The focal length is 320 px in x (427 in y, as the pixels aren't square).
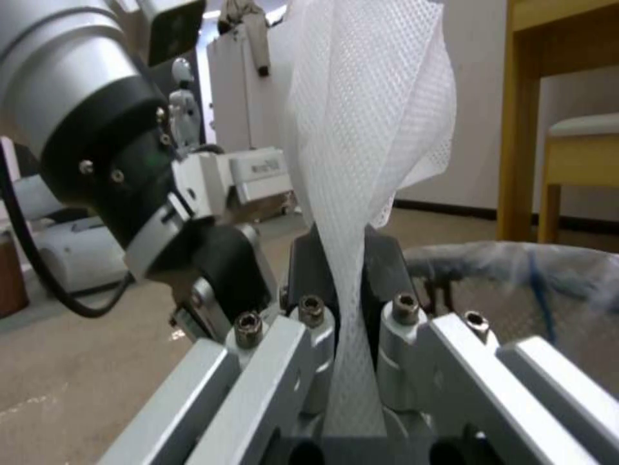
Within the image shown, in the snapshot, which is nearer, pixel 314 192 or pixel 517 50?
pixel 314 192

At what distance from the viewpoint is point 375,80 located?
12.2 centimetres

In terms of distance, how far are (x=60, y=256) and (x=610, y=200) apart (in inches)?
93.68

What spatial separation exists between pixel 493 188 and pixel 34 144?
186.2 cm

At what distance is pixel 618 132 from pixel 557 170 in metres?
0.153

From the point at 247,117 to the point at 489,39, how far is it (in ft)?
4.690

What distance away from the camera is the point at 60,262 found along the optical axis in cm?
133.4

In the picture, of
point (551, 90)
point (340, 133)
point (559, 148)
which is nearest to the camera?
point (340, 133)

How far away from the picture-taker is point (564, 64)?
1282 millimetres

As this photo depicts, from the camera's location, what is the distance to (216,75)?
7.470 ft

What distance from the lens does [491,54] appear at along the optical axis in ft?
5.187

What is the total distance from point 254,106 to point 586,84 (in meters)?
1.732

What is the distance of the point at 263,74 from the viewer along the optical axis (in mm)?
2128

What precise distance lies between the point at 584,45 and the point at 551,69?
4.34 inches

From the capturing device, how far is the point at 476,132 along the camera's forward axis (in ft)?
5.524

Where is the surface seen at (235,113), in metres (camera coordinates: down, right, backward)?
(-0.615, -0.510, -2.169)

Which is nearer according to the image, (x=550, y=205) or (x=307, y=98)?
(x=307, y=98)

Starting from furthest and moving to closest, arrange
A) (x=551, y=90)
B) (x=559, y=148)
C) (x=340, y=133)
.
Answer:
(x=551, y=90) → (x=559, y=148) → (x=340, y=133)

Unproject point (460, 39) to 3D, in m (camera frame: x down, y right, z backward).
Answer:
(-0.776, 0.811, -1.682)

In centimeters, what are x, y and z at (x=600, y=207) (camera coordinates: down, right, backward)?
(-8.0, 129.3, -138.4)

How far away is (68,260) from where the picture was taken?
1341mm

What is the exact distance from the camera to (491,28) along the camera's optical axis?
156.4 centimetres
